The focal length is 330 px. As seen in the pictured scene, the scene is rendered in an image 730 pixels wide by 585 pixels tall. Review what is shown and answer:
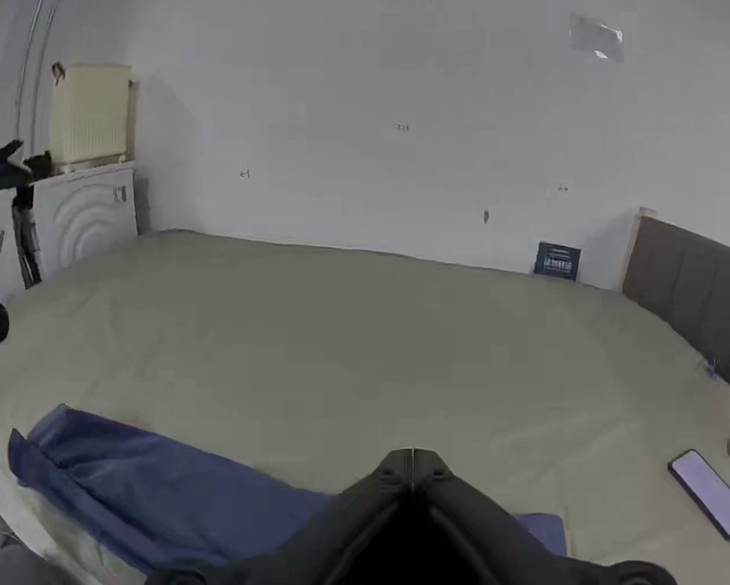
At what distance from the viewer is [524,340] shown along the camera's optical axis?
2.051 feet

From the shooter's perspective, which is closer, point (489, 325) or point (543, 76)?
point (489, 325)

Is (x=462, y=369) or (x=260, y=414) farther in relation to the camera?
(x=462, y=369)

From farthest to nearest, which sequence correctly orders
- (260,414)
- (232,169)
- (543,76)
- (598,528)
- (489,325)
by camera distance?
1. (232,169)
2. (543,76)
3. (489,325)
4. (260,414)
5. (598,528)

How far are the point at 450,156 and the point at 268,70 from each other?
0.805m

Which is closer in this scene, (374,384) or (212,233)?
(374,384)

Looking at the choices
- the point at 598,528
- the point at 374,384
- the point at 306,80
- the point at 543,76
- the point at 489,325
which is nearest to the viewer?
the point at 598,528

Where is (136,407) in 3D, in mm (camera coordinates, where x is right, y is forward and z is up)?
(-345, 396, -161)

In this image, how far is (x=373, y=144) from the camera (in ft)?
3.684

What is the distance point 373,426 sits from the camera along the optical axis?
0.410 meters

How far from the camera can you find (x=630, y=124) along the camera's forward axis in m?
0.835

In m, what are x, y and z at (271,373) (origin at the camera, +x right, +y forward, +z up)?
(-0.151, 0.502, -0.126)

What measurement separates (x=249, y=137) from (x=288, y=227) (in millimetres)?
415

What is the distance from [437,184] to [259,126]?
75.0cm

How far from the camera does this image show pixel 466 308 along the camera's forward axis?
0.768 meters

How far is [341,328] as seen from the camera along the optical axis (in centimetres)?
65.7

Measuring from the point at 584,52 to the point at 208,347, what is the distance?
1447 millimetres

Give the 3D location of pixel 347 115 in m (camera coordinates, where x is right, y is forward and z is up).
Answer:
(-0.080, 1.104, 0.646)

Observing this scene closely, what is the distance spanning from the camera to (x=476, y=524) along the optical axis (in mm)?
61

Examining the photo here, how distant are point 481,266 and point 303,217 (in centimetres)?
71.7

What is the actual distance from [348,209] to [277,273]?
0.428 m

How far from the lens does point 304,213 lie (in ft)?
4.166

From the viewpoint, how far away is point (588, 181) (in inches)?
37.97
